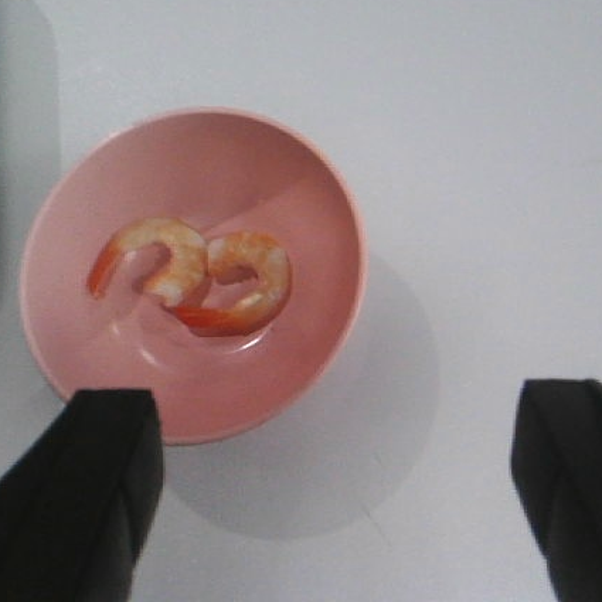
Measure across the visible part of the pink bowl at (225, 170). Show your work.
Physical span ~ 12.9 cm
Edge pixels: (44, 205), (344, 336)
Span in pixels = sqrt((344 - 44)**2 + (336 - 205)**2) = 327 px
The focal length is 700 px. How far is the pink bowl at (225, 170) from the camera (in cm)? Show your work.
Distance = focal length * physical span / span in pixels = 700 * 12.9 / 327 = 27.6 cm
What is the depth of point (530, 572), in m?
0.278
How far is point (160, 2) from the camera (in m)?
0.375
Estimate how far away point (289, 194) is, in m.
0.299
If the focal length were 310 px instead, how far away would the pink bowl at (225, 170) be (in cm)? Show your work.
Distance = focal length * physical span / span in pixels = 310 * 12.9 / 327 = 12.2 cm
